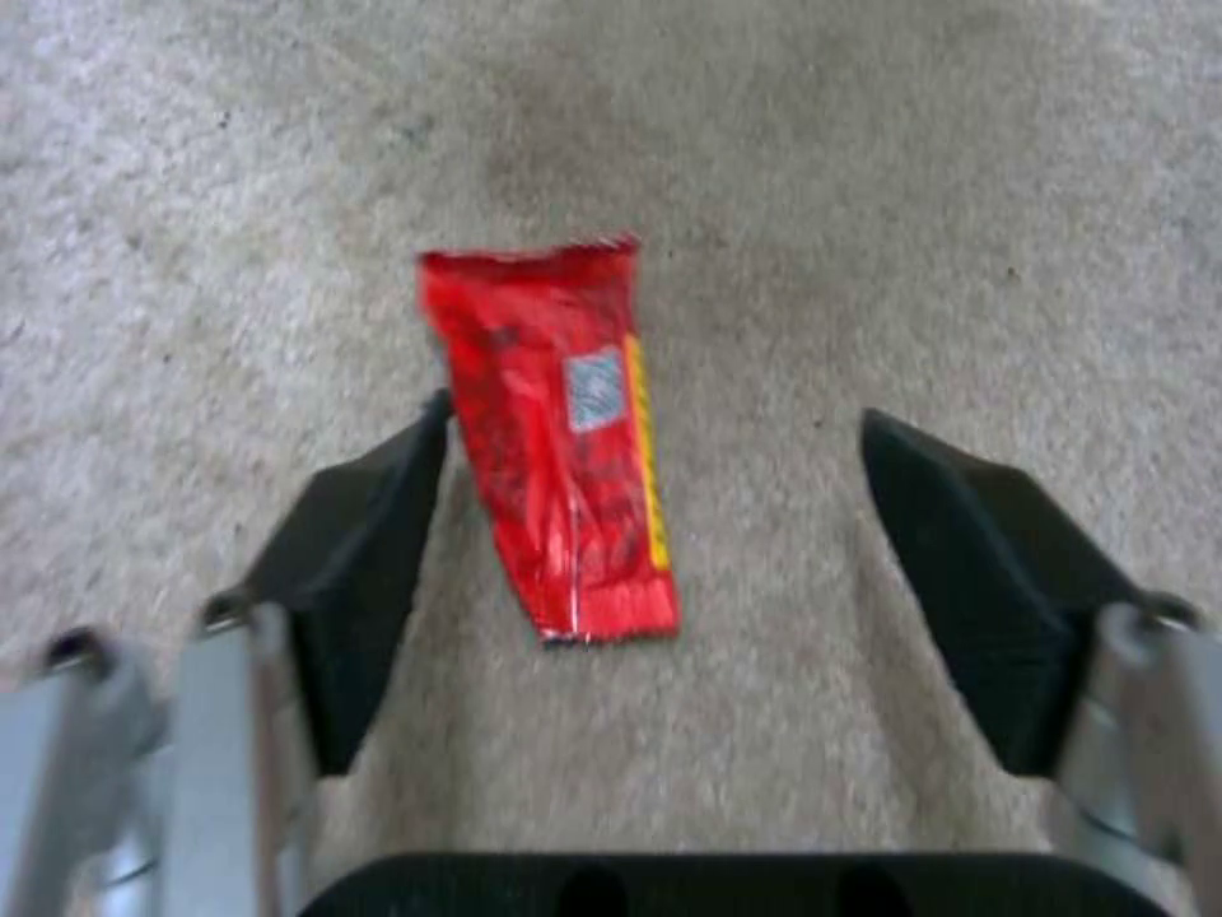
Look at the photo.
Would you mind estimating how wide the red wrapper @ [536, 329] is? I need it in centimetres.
3.9 cm.
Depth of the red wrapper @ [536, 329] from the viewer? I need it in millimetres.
141 mm.
